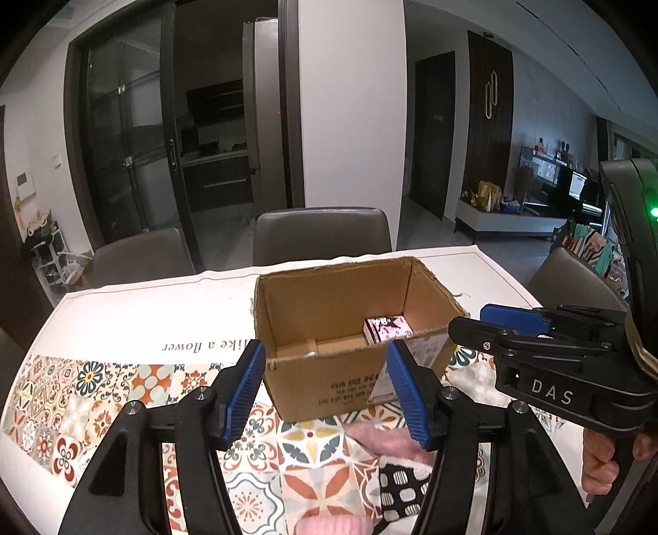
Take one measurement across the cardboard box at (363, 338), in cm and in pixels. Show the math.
Actual size ≈ 19.6 cm
Opposite edges: (349, 262), (376, 404)
Size in the image = √((376 − 349)² + (404 − 262)²) = 145 px
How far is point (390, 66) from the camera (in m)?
0.960
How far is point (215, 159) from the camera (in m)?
2.714
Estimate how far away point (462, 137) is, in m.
1.997
